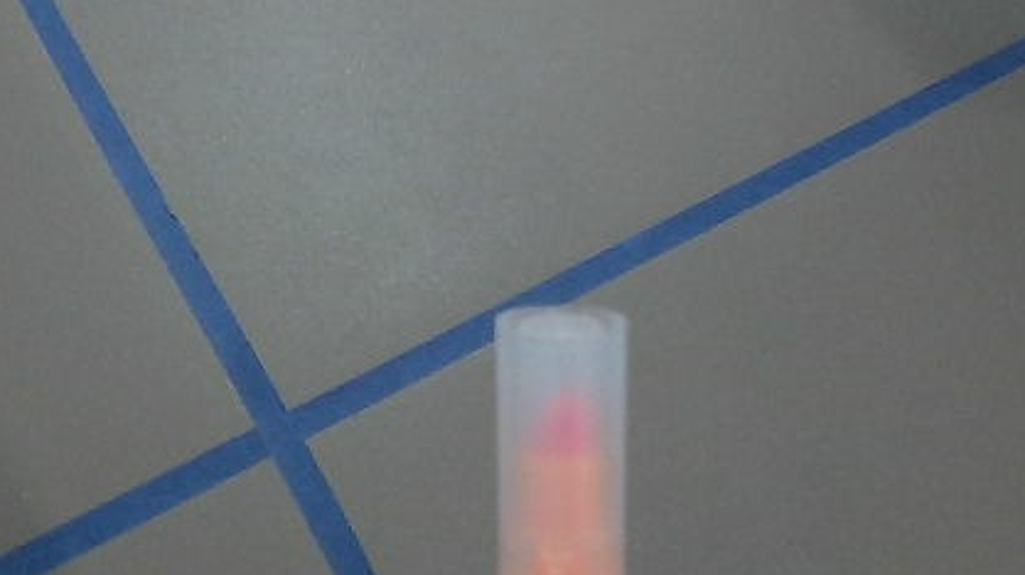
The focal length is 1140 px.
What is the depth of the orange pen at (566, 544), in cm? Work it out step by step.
Physical size ≈ 1.5 cm
Edge pixels: (500, 544), (623, 544)
Size in pixels = 623 - 500 = 123 px
Depth = focal length * physical size / size in pixels = 1140 * 1.5 / 123 = 13.9 cm
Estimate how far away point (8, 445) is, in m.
0.300
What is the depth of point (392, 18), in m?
0.388
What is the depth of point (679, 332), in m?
0.338
